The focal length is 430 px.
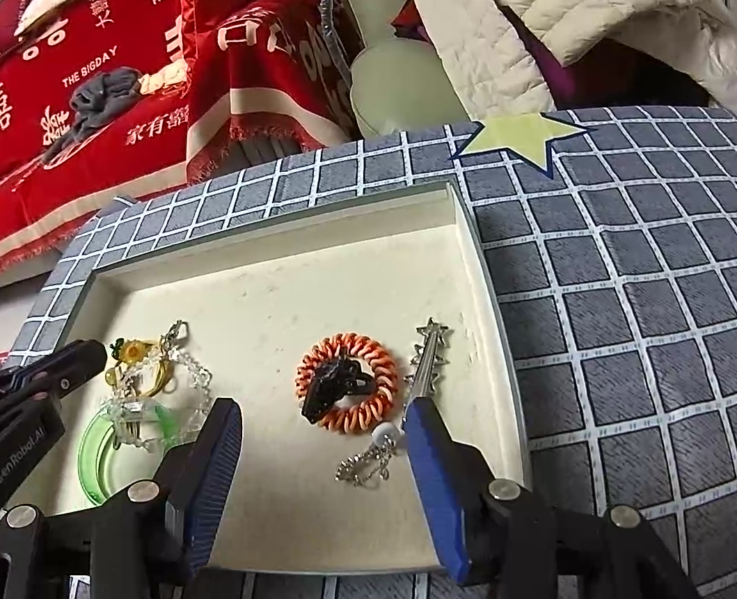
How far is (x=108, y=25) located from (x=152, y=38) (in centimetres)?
21.9

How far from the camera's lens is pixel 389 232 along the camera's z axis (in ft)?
0.93

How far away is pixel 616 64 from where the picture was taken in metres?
0.46

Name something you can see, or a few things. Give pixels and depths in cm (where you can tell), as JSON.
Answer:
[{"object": "silver star hairpin", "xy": [427, 356], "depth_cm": 21.3}, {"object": "clear bead chain", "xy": [193, 377]}, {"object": "green bangle", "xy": [102, 453]}, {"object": "cream tray", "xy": [276, 273], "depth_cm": 29.0}, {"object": "black clip", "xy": [347, 377], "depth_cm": 19.7}]

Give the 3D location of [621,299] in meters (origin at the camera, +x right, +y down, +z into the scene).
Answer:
(0.144, 0.000, 0.212)

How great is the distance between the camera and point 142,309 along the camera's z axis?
0.30 meters

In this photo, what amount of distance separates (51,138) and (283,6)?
122.3 centimetres

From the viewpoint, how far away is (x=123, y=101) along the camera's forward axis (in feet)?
3.50

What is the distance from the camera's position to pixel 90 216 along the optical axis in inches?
40.11

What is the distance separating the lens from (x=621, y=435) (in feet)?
0.55

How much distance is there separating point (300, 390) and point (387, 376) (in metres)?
0.05

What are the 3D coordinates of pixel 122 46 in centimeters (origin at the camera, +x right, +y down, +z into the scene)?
(-87.1, -94.1, 117.3)

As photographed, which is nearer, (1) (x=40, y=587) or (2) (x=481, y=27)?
(1) (x=40, y=587)

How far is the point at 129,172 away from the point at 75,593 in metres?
1.02

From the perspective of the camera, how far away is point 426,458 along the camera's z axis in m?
0.10

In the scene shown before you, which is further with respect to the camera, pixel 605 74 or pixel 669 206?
pixel 605 74

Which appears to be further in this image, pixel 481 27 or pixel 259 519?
pixel 481 27

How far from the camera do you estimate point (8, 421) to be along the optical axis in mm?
113
